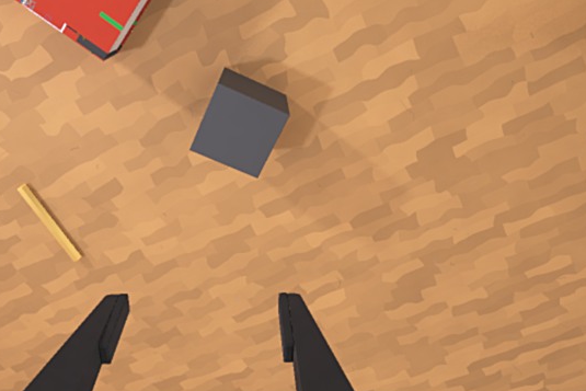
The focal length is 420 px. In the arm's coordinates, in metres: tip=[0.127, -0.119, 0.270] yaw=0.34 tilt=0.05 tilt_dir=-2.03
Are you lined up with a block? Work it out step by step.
Block: pixel (241, 123)
Spot straight below the gripper: (239, 104)
Offset right in the picture: about 0.001 m
Offset up in the picture: about -0.012 m
Picture right, in the arm's axes = (cos(yaw), sin(yaw)) = (cos(0.34), sin(0.34)) = (0.943, 0.333)
Picture up, in the arm's axes = (-sin(yaw), cos(yaw)) = (-0.333, 0.943)
Move = offset right * picture right + offset up * picture up = 0.001 * (0.943, 0.333) + (-0.012) * (-0.333, 0.943) = (0.005, -0.011) m
Goal = tip + move = (0.127, -0.119) + (0.005, -0.011) = (0.132, -0.130) m
Distance to move = sqrt(0.005^2 + (-0.011)^2) = 0.012 m
Lined up (within 0.02 m)? 0.012 < 0.02, so yes
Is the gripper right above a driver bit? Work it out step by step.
Driver bit: pixel (49, 222)
Spot straight below the gripper: (239, 104)
Offset right in the picture: about -0.159 m
Offset up in the picture: about -0.118 m
Picture right, in the arm's axes = (cos(yaw), sin(yaw)) = (cos(0.34), sin(0.34)) = (0.943, 0.333)
Picture up, in the arm's axes = (-sin(yaw), cos(yaw)) = (-0.333, 0.943)
Move = offset right * picture right + offset up * picture up = -0.159 * (0.943, 0.333) + (-0.118) * (-0.333, 0.943) = (-0.111, -0.164) m
Goal = tip + move = (0.127, -0.119) + (-0.111, -0.164) = (0.016, -0.283) m
Distance to move = sqrt((-0.111)^2 + (-0.164)^2) = 0.198 m
Lined up (within 0.02 m)? 0.198 >= 0.02, so no
